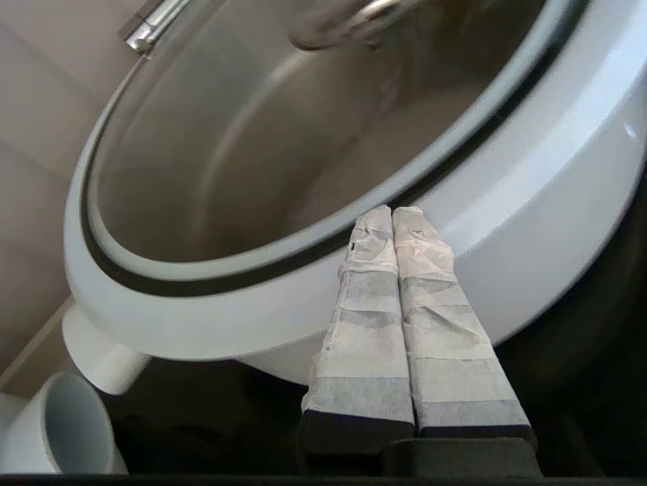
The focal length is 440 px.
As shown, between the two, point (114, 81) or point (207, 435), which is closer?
point (207, 435)

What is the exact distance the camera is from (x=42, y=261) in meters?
0.430

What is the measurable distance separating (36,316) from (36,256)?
0.066m

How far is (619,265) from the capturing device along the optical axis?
0.654 ft

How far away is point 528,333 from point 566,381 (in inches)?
1.08

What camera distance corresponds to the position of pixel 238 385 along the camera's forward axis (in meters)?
0.282

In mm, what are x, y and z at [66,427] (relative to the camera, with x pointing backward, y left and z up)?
(-245, 139, -100)

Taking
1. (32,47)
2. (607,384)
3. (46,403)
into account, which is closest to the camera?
(607,384)

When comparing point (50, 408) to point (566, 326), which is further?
point (50, 408)

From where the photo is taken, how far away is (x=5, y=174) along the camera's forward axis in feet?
1.268

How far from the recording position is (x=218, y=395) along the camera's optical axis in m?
0.287

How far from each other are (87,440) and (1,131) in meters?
0.269

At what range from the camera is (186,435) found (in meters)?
0.286

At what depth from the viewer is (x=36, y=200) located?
1.334ft

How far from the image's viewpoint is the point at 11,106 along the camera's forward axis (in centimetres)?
37.0

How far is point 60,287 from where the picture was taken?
1.475 ft

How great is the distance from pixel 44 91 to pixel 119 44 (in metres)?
0.073

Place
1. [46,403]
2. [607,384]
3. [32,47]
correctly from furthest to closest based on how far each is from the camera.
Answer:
[32,47] → [46,403] → [607,384]

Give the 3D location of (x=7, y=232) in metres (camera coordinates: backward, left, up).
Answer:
(-0.404, 0.278, 0.009)

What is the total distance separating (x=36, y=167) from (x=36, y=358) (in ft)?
0.621

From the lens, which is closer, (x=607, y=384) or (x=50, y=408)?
(x=607, y=384)

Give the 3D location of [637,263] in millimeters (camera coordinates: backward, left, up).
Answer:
(-195, -149, -10)

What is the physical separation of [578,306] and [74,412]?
10.84 inches
